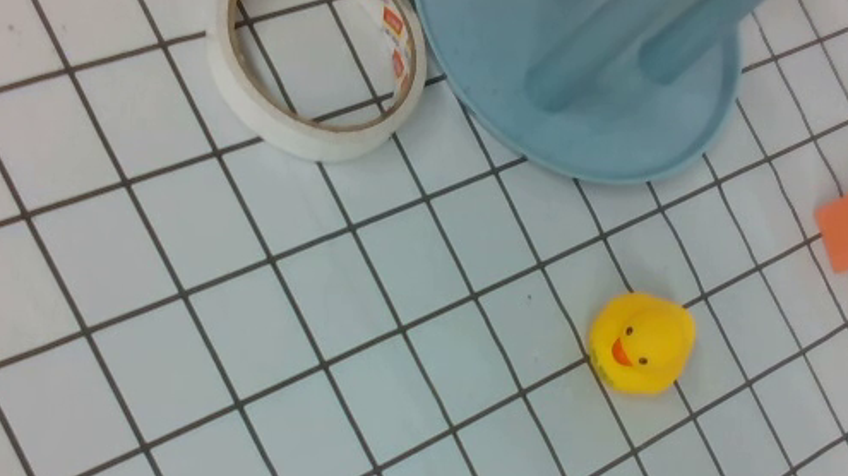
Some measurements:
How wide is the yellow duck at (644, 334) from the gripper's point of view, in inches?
about 1.7 in
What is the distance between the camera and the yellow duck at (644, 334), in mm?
about 449 mm
